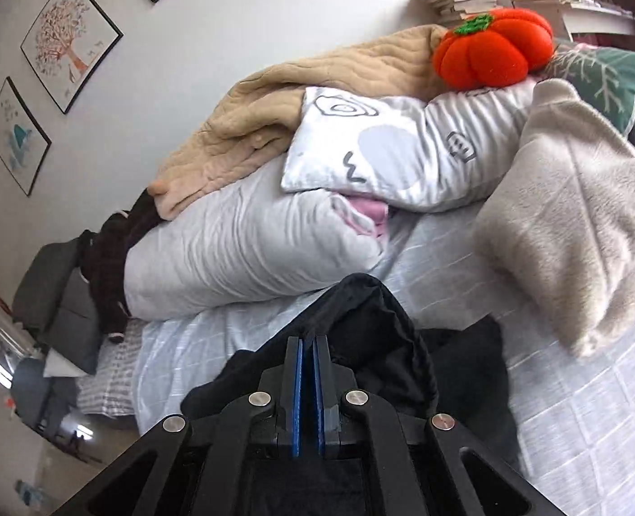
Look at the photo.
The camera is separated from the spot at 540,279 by 0.203 m.
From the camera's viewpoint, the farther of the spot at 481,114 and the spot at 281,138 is the spot at 281,138.
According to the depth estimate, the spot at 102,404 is 0.748 m from the camera.
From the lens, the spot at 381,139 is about 0.488 m away.
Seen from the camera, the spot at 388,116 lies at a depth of 0.537 m.
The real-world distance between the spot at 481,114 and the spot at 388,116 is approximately 0.206 m.
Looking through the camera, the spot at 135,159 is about 0.966 m away.
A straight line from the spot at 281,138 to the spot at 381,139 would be 0.358 m long.
